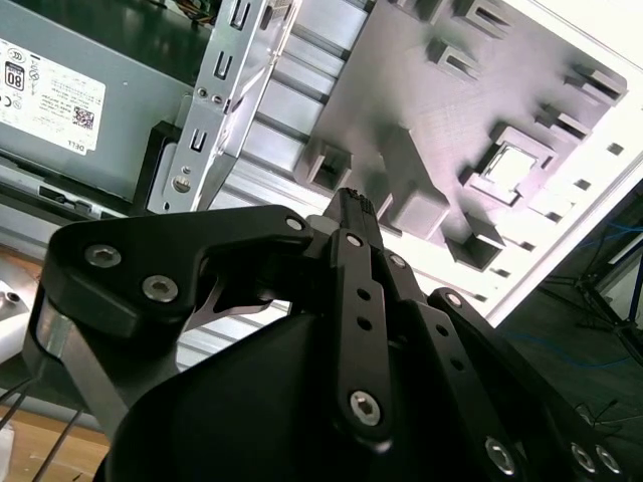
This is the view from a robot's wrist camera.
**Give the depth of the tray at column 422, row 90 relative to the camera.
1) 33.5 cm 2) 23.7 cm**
1

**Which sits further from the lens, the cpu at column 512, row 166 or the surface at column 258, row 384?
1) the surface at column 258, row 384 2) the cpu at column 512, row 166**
2

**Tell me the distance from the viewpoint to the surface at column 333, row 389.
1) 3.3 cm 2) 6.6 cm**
2

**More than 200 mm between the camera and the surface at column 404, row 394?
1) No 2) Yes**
1

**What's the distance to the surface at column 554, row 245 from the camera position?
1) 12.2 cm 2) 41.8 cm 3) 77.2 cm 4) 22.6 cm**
2

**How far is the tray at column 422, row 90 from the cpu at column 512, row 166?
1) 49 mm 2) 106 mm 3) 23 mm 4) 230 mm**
2

